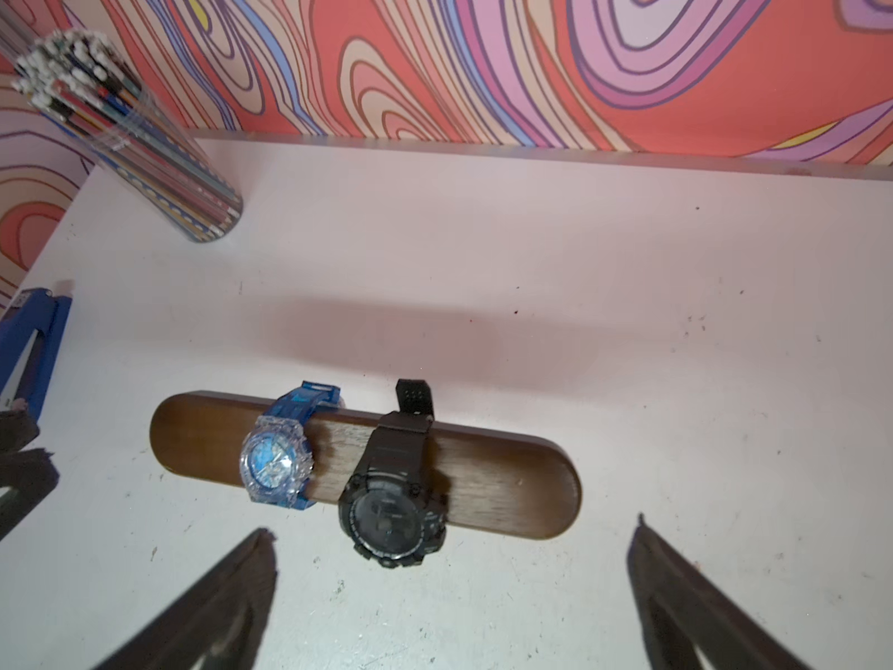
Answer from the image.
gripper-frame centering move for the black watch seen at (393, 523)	31 millimetres to the left; 71 millimetres down
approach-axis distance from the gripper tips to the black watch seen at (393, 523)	63 millimetres
